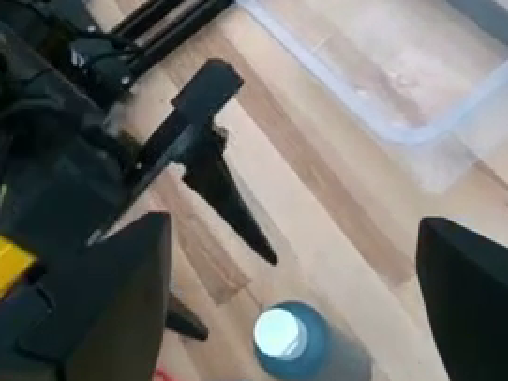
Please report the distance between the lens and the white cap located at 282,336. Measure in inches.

14.1

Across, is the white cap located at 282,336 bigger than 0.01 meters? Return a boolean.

true

